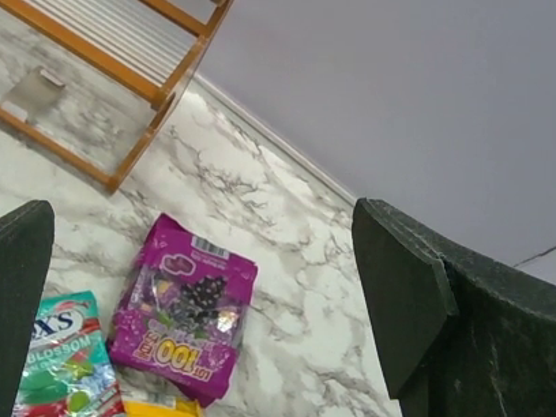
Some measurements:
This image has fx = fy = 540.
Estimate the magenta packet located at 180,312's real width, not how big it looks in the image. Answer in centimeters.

13.2 centimeters

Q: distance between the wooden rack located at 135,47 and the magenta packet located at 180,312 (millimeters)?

300 millimeters

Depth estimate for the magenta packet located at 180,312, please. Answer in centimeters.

56.1 centimeters

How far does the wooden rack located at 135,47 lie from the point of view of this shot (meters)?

0.620 meters

